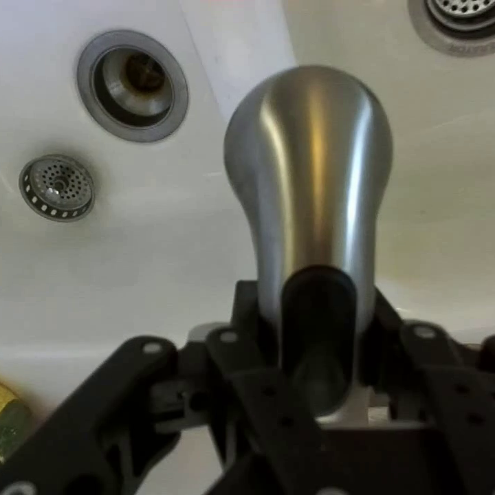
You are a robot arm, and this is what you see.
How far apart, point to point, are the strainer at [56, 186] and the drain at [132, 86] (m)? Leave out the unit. 0.150
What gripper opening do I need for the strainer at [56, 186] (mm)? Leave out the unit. 83
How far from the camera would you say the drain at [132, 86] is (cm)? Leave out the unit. 49.7
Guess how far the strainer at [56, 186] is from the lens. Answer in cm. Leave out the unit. 56.8
